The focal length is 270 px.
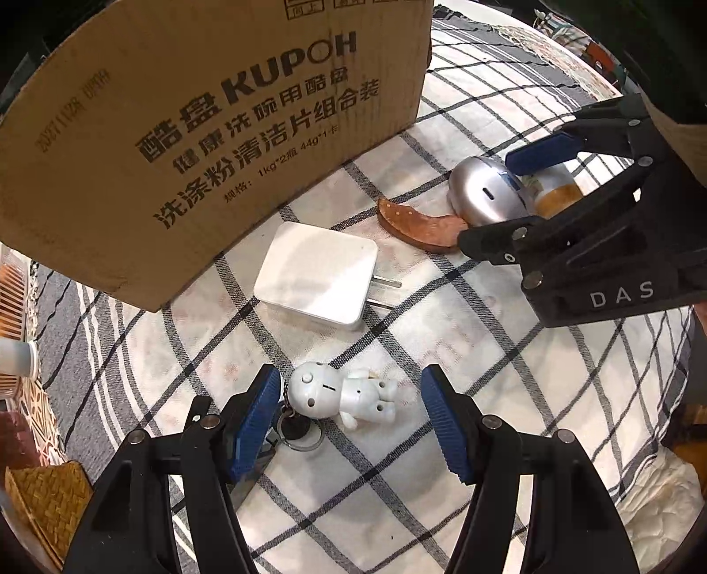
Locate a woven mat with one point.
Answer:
(44, 499)

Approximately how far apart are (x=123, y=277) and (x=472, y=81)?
1.132 ft

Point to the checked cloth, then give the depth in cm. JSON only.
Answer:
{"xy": [508, 398], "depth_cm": 12.9}

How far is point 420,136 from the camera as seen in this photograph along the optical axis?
0.174m

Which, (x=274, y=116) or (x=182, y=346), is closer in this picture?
(x=274, y=116)

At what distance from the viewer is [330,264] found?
128 millimetres

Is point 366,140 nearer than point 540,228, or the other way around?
point 540,228

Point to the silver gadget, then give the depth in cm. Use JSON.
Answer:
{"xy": [486, 194], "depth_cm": 13.0}

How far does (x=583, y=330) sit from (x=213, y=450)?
0.215 metres

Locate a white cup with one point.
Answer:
[18, 358]

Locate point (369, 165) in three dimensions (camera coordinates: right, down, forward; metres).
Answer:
(0.013, -0.091, 0.168)

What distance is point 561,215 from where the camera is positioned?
6.8 centimetres

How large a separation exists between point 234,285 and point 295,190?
68 millimetres

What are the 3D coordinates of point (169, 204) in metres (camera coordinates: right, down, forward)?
(-0.080, -0.042, 0.095)

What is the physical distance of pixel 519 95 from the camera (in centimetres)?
19.5

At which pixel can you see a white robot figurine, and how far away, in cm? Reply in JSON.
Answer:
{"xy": [340, 395], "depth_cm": 11.5}

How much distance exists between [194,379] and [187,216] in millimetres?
94

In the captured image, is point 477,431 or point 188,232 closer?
point 477,431

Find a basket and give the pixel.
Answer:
[13, 283]

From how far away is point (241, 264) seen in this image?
0.155 m

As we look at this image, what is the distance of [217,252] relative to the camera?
0.148 meters

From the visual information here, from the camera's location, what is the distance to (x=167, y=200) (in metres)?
0.092

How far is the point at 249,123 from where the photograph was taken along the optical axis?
0.091 m
